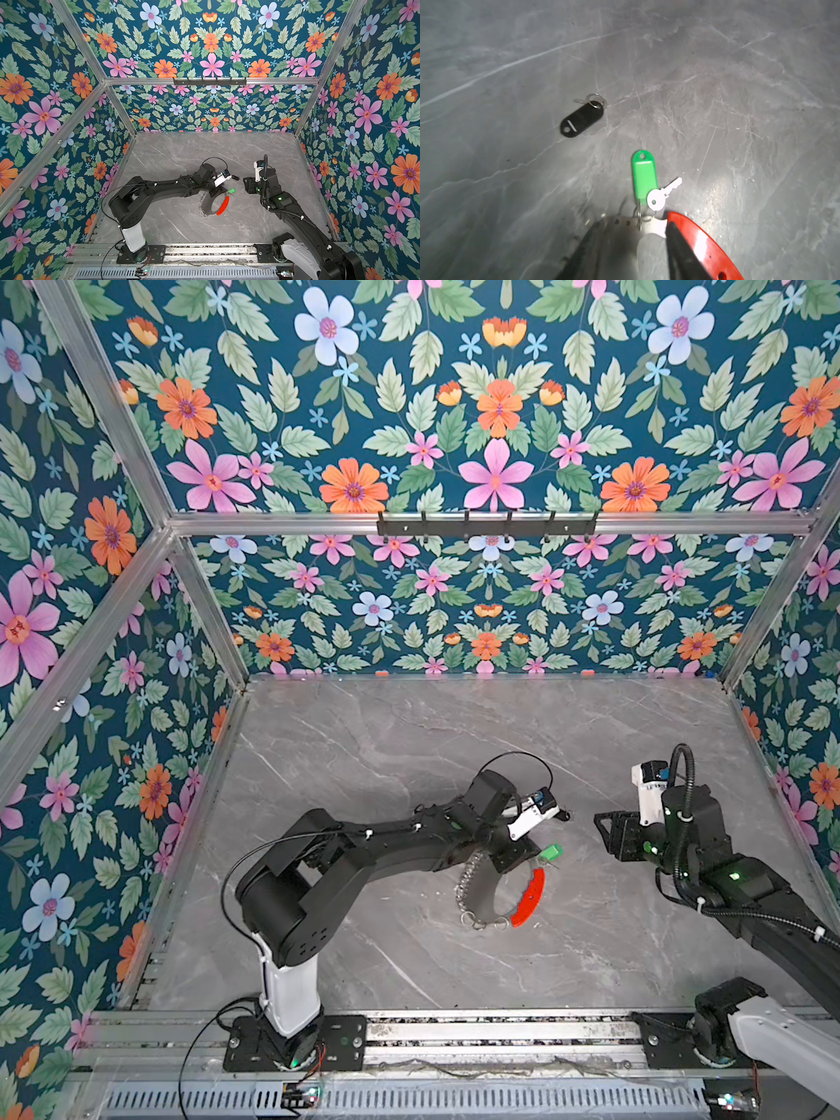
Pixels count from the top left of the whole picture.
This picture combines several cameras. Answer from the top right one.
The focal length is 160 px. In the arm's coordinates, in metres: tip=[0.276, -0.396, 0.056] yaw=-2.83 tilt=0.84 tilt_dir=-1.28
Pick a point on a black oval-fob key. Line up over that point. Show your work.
Black oval-fob key: at (581, 119)
Where the gripper would land: (632, 224)
Gap right in the image ~ -0.052 m
Gap up in the image ~ 0.093 m
Image right, in the arm's axes = (cos(yaw), sin(yaw)) = (cos(-2.83), sin(-2.83)) = (-0.952, -0.307)
Image up, in the arm's axes = (-sin(yaw), cos(yaw)) = (0.307, -0.952)
Move = gap right * image right + gap up * image up = -0.052 * (-0.952, -0.307) + 0.093 * (0.307, -0.952) = (0.078, -0.073) m
Goal = tip + move = (0.276, -0.396) + (0.078, -0.073) = (0.354, -0.469) m
Length of the move = sqrt(0.078**2 + (-0.073)**2) = 0.107 m
Lined up before moving (within 0.02 m)? 0.107 >= 0.02, so no
